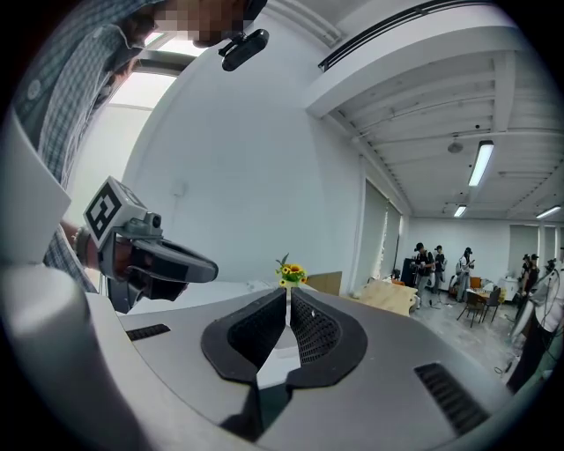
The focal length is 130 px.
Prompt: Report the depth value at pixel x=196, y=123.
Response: The depth is 648 millimetres.

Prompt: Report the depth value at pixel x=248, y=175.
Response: The depth is 875 millimetres.

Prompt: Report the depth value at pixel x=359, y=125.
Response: The depth is 1393 millimetres.

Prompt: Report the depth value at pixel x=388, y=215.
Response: The depth is 2953 millimetres.

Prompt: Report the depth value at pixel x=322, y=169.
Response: The depth is 1268 millimetres.

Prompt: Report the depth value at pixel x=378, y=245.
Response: The depth is 2697 millimetres.

